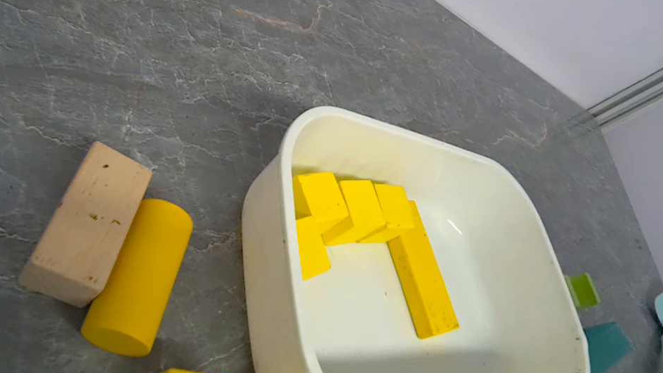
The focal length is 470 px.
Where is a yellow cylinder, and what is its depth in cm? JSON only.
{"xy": [126, 311], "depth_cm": 19.4}
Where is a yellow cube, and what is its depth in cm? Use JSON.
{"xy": [365, 220], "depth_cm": 30.2}
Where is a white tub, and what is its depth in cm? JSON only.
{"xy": [346, 367], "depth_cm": 28.2}
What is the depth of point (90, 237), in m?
0.20
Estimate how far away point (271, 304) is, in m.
0.22
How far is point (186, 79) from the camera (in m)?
0.30
